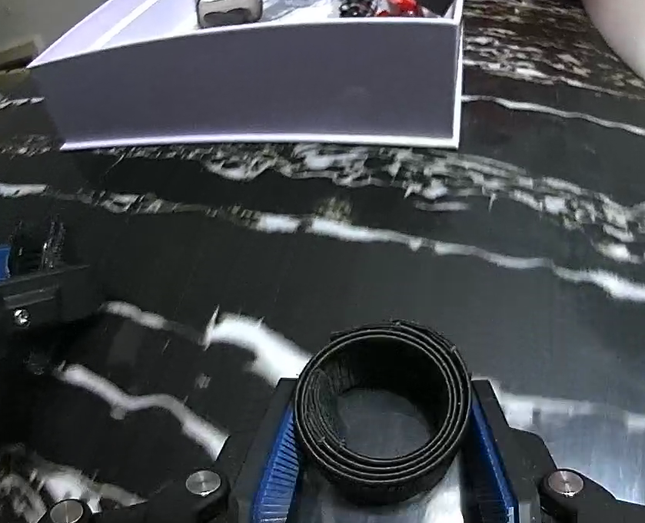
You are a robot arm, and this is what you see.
[request] Distance of pixel 105,24 relative to pixel 52,418 in m? Roughly is fine.
[reply] 0.24 m.
[request] How far into the scene is pixel 93,125, counting from the camera in m? Roughly is fine.
[reply] 0.23 m.
[request] How far is pixel 105,24 from me, looking through this camera in m? Roughly is fine.
[reply] 0.26 m.
[request] Next: depth of pixel 52,418 minus depth of pixel 590,452. I need it in m. Roughly is fine.
[reply] 0.03 m.
